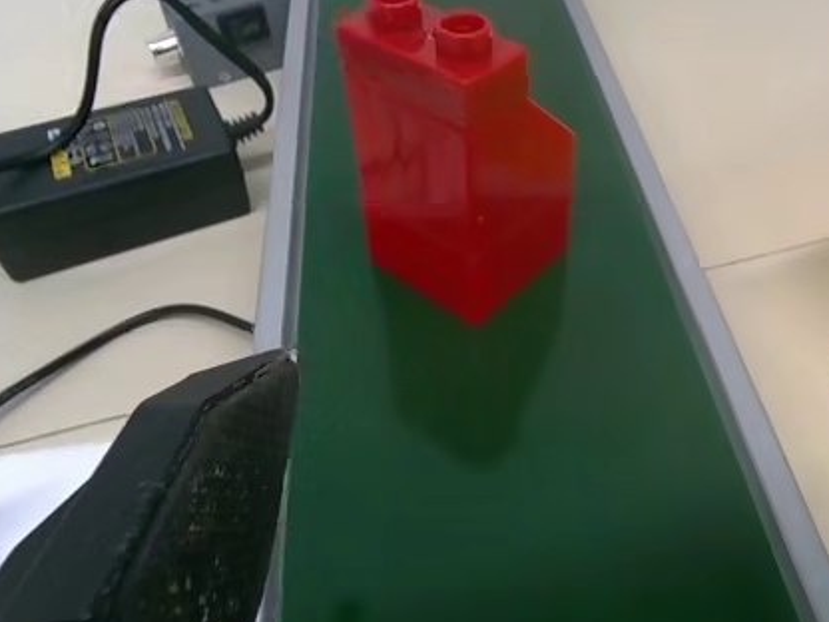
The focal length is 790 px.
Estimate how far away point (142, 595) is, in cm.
6.0
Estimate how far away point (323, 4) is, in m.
0.267
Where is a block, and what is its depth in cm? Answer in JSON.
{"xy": [455, 142], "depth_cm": 14.3}
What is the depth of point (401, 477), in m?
0.141
